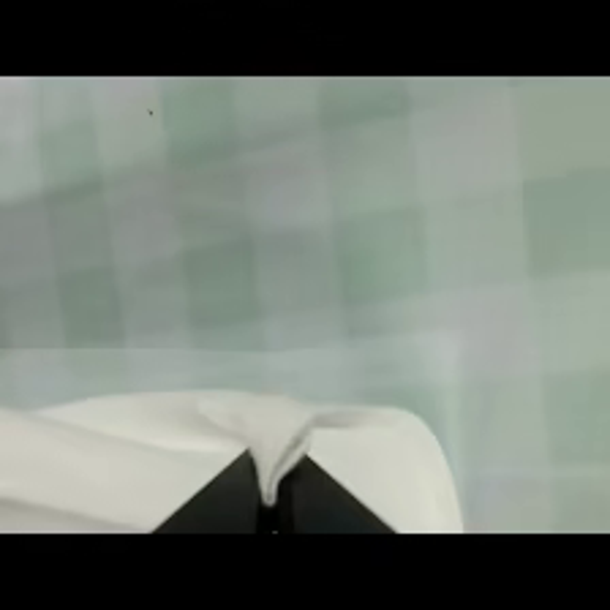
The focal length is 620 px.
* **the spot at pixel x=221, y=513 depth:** 14.1 centimetres
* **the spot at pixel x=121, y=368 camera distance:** 34.1 centimetres
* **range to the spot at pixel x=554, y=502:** 26.3 centimetres
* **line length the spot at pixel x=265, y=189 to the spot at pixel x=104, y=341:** 12.3 centimetres
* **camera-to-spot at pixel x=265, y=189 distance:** 30.0 centimetres
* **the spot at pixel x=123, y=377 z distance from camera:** 34.1 centimetres
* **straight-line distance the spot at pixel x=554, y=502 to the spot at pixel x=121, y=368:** 22.1 centimetres
